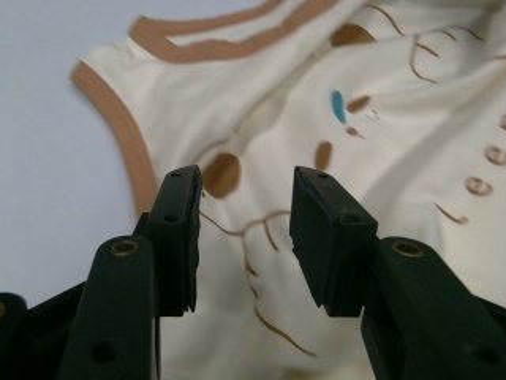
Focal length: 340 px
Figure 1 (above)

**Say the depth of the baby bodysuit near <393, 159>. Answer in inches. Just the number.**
6.0

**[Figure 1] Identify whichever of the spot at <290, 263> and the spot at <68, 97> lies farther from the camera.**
spot at <68, 97>

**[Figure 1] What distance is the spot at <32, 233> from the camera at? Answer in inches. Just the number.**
5.5

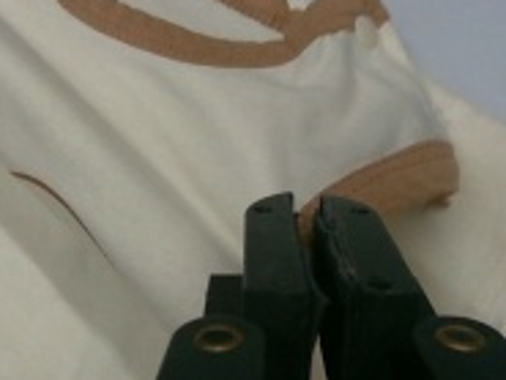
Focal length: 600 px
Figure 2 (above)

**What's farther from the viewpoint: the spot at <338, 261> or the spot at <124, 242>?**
spot at <124, 242>

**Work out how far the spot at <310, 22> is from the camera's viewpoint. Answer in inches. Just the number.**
7.0

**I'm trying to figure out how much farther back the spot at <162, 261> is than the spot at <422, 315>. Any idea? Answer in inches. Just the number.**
2.3

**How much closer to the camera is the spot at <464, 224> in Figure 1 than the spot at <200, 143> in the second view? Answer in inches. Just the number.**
1.1

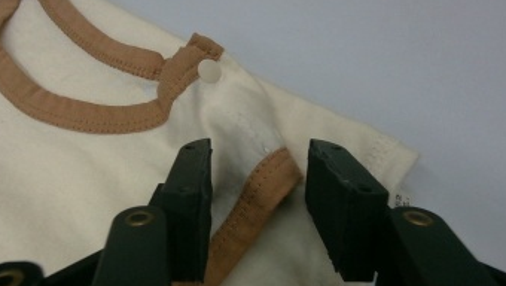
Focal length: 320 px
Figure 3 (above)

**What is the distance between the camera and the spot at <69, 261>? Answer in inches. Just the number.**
3.4

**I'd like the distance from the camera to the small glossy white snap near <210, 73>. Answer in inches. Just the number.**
4.4

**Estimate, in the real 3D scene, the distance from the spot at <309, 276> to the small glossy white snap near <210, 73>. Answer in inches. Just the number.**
2.8

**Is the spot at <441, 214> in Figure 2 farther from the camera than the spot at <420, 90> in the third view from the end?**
No.

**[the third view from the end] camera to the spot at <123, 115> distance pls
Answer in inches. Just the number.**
6.6

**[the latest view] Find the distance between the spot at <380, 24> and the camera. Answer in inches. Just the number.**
5.8

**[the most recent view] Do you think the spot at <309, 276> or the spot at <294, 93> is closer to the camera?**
spot at <309, 276>

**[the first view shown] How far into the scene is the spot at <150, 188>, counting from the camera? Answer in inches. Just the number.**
5.8

